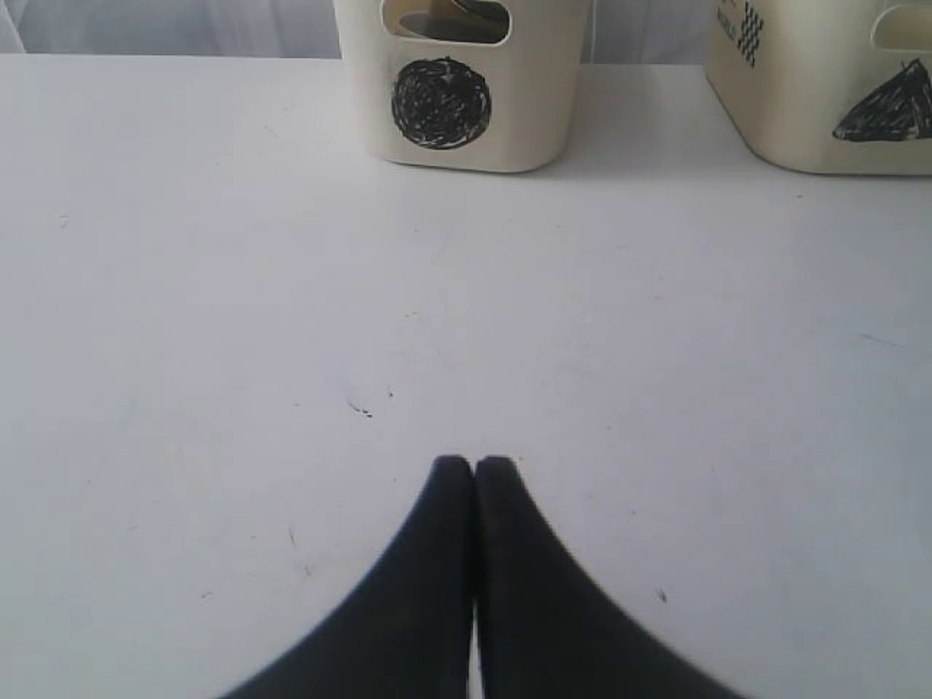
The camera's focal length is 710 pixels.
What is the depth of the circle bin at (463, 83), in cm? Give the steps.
True size ≈ 14.7 cm
Edge pixels: (353, 85), (574, 85)
Size in the image = 574 - 353 = 221 px
Depth = focal length · true size / size in the image = 710 · 14.7 / 221 = 47.2 cm
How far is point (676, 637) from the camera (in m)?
0.247
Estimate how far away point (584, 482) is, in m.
0.298
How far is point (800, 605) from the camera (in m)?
0.257
